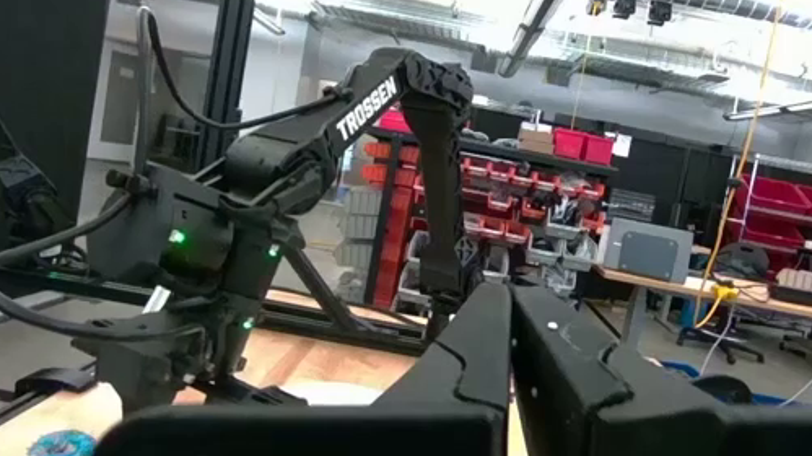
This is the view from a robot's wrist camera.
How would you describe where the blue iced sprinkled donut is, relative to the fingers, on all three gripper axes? 30.8 cm left, 25.2 cm down, 20.5 cm forward
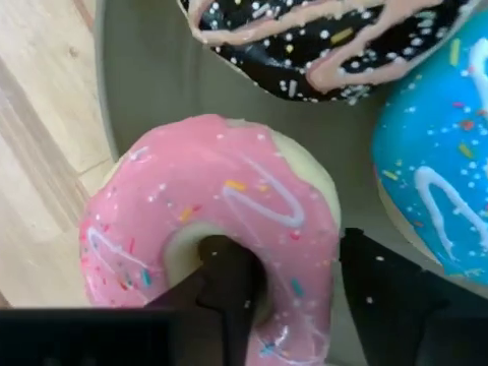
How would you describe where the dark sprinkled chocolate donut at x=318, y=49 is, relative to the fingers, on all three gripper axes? 0.1 cm right, 5.8 cm up, 1.8 cm back
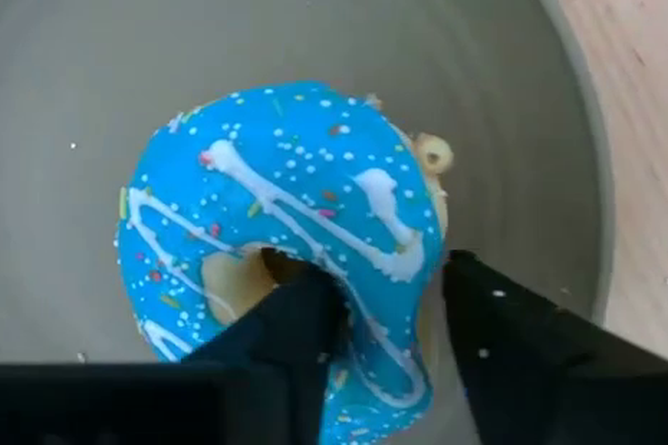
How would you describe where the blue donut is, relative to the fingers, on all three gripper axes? 2.2 cm left, 2.8 cm up, 1.2 cm back
